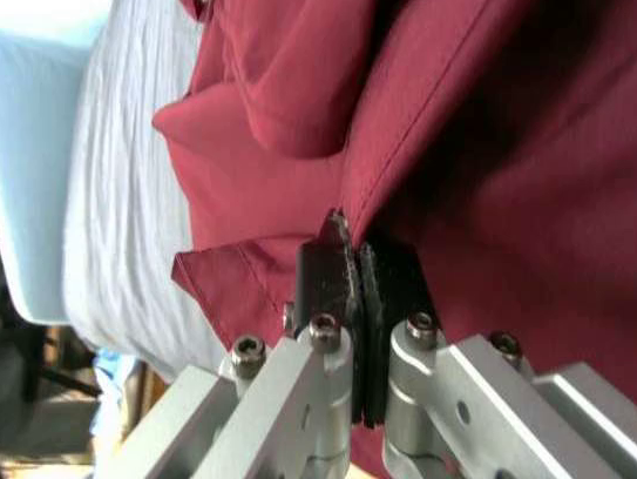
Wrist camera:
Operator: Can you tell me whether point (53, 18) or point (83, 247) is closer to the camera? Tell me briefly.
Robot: Point (83, 247), by the look of it.
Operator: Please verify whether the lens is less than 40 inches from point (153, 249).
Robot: Yes
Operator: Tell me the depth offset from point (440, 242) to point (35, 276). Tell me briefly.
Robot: It's 36 inches deeper.
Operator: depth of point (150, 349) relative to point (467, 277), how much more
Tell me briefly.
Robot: Point (150, 349) is farther by 14 inches.
